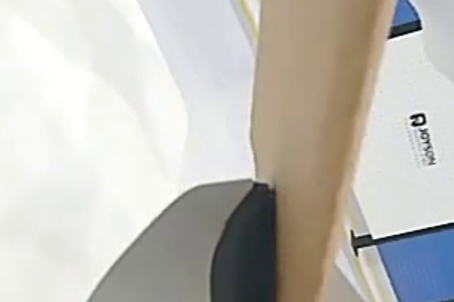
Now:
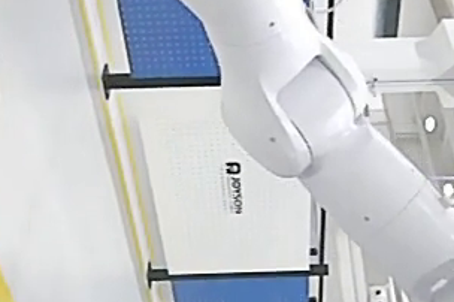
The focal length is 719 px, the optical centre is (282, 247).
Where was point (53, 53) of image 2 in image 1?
[219, 49]
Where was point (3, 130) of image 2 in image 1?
[190, 135]
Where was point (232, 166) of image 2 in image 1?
[417, 118]
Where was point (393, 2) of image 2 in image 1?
out of view
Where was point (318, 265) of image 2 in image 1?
out of view
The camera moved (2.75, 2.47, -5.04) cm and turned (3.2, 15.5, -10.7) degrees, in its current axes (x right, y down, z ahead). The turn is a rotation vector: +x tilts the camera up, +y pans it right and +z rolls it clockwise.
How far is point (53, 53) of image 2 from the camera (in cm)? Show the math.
Match in image 1: (219, 49)
Lens distortion: small
Without the rotation = (219, 49) rotated by (-3.2, -15.5, 10.7) degrees = (54, 55)
Shift in y = 55 − 53 = 2 px, too small to triangulate
Depth ≈ 278.2 cm
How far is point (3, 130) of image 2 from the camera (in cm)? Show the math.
Match in image 1: (190, 135)
Lens distortion: small
Without the rotation = (190, 135) rotated by (-3.2, -15.5, 10.7) degrees = (4, 134)
Shift in y = 134 − 130 = 4 px, too small to triangulate
Depth ≈ 227.5 cm
